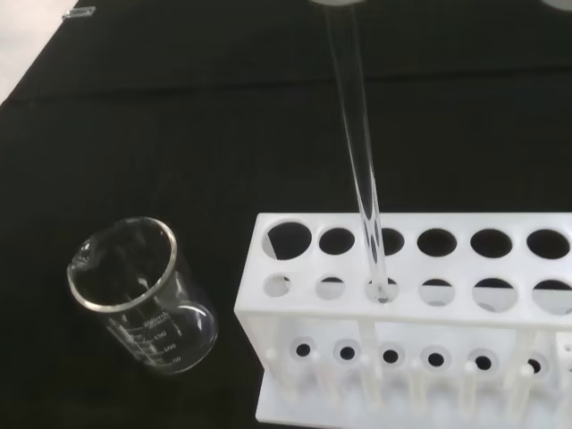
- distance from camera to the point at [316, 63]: 588 mm.
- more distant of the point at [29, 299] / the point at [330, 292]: The point at [29, 299].
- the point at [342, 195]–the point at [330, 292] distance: 162 mm.
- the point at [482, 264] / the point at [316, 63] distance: 360 mm.
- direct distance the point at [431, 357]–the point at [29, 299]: 322 mm.
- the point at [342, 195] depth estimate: 462 mm.
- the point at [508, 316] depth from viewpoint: 267 mm.
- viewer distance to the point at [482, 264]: 291 mm.
